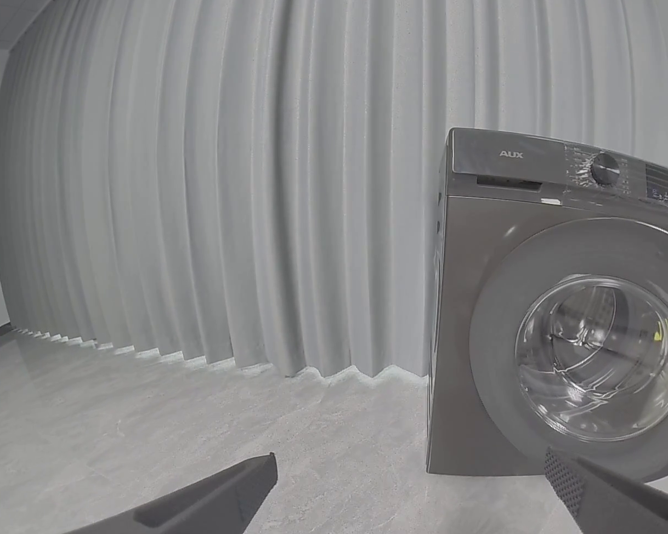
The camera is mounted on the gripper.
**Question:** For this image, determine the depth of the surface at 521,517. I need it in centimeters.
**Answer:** 41.3 centimeters.

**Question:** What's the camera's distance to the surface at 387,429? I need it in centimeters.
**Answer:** About 83.0 centimeters.

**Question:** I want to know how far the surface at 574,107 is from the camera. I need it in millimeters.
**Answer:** 735 millimeters.

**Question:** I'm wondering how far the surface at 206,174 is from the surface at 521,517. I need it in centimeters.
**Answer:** About 157.5 centimeters apart.

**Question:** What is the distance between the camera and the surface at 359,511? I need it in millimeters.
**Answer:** Close to 539 millimeters.

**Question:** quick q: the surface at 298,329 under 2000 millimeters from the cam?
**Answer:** yes

